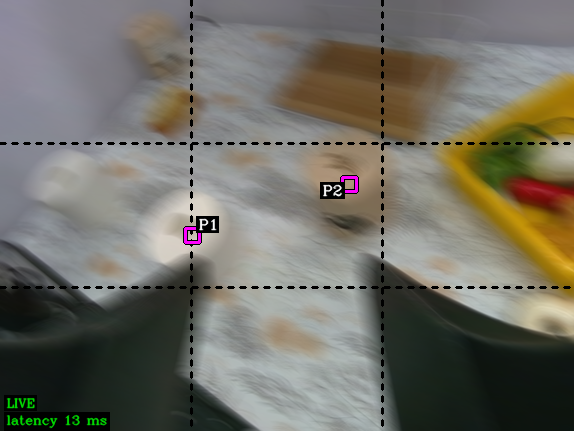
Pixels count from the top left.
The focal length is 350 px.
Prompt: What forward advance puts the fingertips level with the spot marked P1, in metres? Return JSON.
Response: {"estimate_m": 0.194}

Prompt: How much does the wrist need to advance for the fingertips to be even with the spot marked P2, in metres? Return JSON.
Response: {"estimate_m": 0.215}

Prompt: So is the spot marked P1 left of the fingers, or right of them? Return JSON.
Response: {"estimate": "left"}

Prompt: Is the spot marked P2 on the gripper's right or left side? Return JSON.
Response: {"estimate": "right"}

